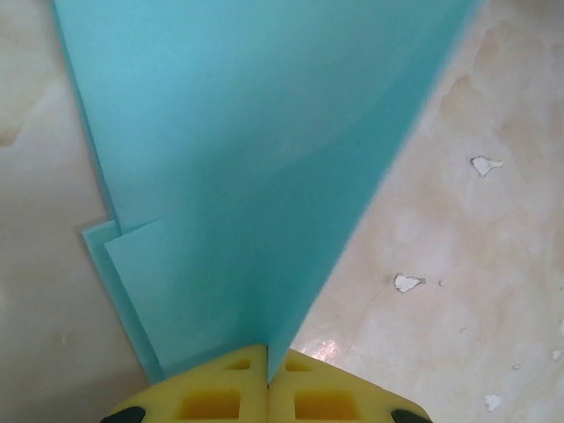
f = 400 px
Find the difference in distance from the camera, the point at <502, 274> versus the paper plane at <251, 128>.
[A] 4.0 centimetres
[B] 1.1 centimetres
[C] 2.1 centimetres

[A] 4.0 centimetres

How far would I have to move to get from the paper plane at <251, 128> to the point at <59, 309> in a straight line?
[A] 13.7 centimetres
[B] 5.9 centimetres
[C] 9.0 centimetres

[B] 5.9 centimetres

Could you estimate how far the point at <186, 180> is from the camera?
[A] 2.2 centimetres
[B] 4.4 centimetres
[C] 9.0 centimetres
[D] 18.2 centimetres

[C] 9.0 centimetres

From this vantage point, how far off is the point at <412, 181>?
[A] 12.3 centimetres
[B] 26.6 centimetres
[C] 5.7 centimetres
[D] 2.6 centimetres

[A] 12.3 centimetres

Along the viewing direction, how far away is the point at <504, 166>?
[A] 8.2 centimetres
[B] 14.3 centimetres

[B] 14.3 centimetres

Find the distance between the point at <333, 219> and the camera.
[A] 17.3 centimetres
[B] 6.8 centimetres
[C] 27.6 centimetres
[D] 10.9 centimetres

[D] 10.9 centimetres

